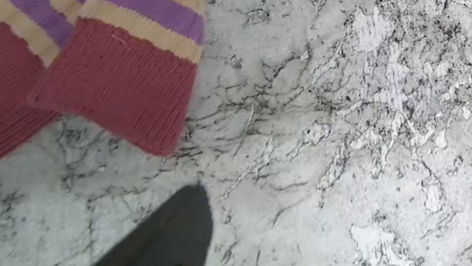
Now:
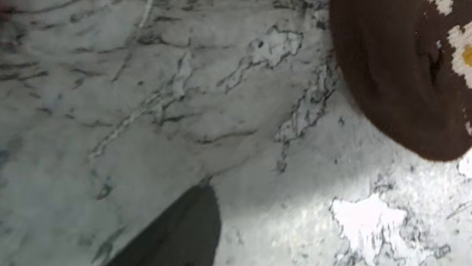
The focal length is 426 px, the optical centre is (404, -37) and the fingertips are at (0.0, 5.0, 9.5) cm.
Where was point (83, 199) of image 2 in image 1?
[217, 223]
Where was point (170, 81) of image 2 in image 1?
[262, 154]
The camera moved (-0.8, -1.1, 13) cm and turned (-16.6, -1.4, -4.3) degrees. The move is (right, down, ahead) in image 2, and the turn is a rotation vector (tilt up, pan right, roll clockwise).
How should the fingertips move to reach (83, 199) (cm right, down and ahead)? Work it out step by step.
Same point in image 1: (217, 223)
Lens distortion: small
Corrected for the turn = (217, 223) rotated by (16.6, 1.4, 4.3) degrees = (237, 62)
Shift in x = 237 - 83 = 154 px
Pixels from centre = 237 - 404 = -167 px
Depth = (focal length × move right - pixels from centre × move ahead) / shift = (426 × (-0.8) - (-167) × 13) / 154 = (-340.8 - (-2171)) / 154 = 1830.2 / 154 = 11.9 cm
Right of the camera ≈ -9.0 cm
Down from the camera ≈ 6.2 cm
Offset = (right, down, depth) - fingertips = (-9.0, 6.2, 11.9) - (0.0, 5.0, 9.5) = (-9.0, 1.2, 2.4) cm
Would closing now pinch that exact spot? no
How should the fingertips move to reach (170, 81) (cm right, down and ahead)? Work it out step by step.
Same point in image 1: (262, 154)
Lens distortion: small
Corrected for the turn = (262, 154) rotated by (16.6, 1.4, 4.3) degrees = (276, 9)
Shift in x = 276 - 170 = 106 px
Pixels from centre = 276 - 404 = -128 px
Depth = (focal length × move right - pixels from centre × move ahead) / shift = (426 × (-0.8) - (-128) × 13) / 106 = (-340.8 - (-1664)) / 106 = 1323.2 / 106 = 12.5 cm
Right of the camera ≈ -6.9 cm
Down from the camera ≈ 3.2 cm
Offset = (right, down, depth) - fingertips = (-6.9, 3.2, 12.5) - (0.0, 5.0, 9.5) = (-6.9, -1.8, 3.0) cm
Would closing now pinch that exact spot? no
